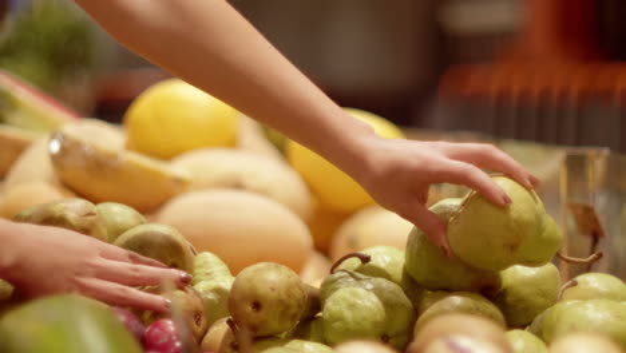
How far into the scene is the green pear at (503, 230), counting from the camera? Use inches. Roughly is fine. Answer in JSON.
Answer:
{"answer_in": 40}
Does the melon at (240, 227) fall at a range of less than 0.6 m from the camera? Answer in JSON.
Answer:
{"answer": false}
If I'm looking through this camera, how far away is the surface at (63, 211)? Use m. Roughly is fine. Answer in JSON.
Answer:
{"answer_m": 1.12}
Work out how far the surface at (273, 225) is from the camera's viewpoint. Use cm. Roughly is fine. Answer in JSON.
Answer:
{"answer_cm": 145}
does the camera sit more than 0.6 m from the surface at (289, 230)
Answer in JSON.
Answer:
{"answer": true}
